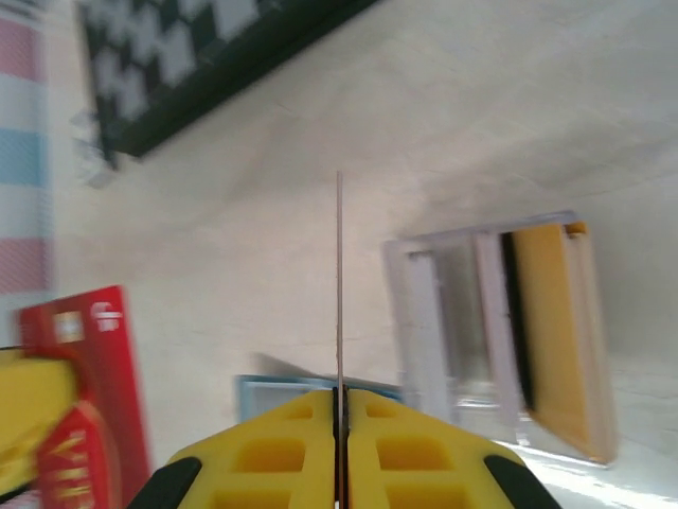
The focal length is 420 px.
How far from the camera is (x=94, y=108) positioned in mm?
447

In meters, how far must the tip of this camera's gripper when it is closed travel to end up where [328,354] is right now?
0.232

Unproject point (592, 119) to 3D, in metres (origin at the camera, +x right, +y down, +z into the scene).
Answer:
(0.132, -0.070, 0.210)

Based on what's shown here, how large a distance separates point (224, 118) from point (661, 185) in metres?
0.330

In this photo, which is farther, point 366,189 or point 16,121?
point 16,121

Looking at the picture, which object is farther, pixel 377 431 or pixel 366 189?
pixel 366 189

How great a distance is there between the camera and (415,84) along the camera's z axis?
0.266 meters

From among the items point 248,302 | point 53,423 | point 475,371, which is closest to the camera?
point 53,423

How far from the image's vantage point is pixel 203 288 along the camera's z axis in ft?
1.352

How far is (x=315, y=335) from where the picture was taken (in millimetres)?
328

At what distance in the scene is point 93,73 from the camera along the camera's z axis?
1.460 ft

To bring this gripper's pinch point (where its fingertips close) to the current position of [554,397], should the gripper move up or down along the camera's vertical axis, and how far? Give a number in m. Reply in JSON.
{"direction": "down", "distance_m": 0.023}

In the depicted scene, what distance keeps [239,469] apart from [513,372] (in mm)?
146

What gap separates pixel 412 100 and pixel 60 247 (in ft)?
1.928

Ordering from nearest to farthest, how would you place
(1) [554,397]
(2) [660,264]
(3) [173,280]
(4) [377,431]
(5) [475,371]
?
1. (4) [377,431]
2. (1) [554,397]
3. (2) [660,264]
4. (5) [475,371]
5. (3) [173,280]

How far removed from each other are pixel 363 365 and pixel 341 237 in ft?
0.310

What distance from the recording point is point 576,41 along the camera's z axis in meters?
0.212

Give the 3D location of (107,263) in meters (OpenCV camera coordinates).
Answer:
(-0.291, 0.010, 0.531)

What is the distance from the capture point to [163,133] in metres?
0.421

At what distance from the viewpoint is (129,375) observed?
14.1 cm

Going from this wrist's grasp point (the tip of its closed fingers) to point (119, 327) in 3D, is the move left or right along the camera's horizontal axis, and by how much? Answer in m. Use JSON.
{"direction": "left", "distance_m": 0.076}

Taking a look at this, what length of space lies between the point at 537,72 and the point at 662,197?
0.294ft

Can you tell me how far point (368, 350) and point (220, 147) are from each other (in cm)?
22.9

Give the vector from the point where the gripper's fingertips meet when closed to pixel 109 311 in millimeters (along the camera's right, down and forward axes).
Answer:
(-79, -16, 51)

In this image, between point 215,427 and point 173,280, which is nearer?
point 215,427

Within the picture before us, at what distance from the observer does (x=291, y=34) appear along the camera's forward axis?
0.303 meters

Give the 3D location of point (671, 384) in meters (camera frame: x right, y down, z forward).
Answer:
(0.160, 0.061, 0.196)
